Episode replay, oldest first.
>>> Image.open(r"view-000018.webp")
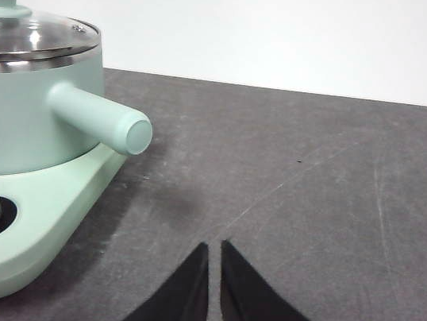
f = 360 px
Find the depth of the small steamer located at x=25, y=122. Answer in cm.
26.7 centimeters.
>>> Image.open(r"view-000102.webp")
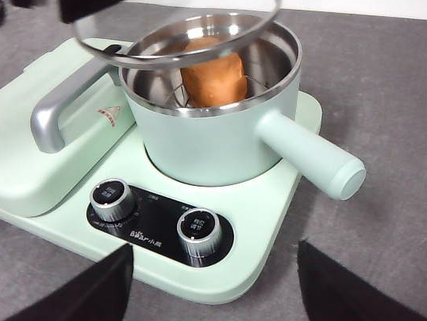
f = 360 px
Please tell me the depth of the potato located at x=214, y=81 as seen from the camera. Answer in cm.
30.1 centimeters.
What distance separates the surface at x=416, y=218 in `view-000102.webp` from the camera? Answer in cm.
33.8 centimeters.
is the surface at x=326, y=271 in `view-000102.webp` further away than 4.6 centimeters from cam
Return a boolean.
True
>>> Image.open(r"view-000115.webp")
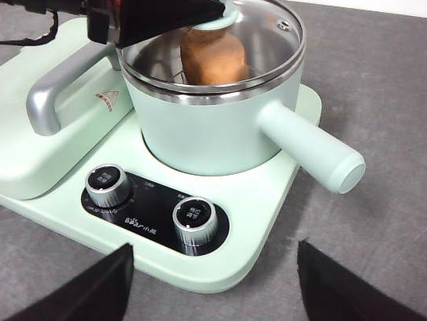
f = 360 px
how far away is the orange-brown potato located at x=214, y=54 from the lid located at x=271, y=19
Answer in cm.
7.2 centimeters.
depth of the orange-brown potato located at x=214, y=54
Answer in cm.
30.2 centimeters.
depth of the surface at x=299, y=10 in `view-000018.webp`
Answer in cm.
64.1 centimeters.
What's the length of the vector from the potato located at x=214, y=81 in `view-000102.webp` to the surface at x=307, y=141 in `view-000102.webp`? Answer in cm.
9.6 centimeters.
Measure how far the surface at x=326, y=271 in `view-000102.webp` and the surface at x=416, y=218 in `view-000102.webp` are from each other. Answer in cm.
29.1 centimeters.
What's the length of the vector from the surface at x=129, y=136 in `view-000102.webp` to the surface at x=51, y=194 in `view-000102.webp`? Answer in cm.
10.1 centimeters.
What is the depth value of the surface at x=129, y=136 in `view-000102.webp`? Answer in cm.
38.0 centimeters.
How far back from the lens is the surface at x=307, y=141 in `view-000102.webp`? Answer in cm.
25.6 centimeters.
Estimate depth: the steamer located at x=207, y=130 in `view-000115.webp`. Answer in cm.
28.0 centimeters.
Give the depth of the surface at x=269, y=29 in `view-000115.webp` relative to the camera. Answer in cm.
33.3 centimeters.
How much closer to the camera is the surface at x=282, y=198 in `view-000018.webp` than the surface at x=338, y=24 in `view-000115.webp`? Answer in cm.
21.8 centimeters.
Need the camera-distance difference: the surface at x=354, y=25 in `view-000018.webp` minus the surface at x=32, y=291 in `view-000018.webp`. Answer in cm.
38.4 centimeters.
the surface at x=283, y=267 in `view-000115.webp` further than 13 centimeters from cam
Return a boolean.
True
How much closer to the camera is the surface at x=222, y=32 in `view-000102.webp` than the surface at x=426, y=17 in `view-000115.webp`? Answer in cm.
22.9 centimeters.
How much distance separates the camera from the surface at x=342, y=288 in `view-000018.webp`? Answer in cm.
28.1 centimeters.
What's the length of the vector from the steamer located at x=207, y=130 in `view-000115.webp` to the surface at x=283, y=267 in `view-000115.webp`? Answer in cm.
13.9 centimeters.
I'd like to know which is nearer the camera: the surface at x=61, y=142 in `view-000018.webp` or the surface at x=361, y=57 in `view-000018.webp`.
The surface at x=61, y=142 in `view-000018.webp`.
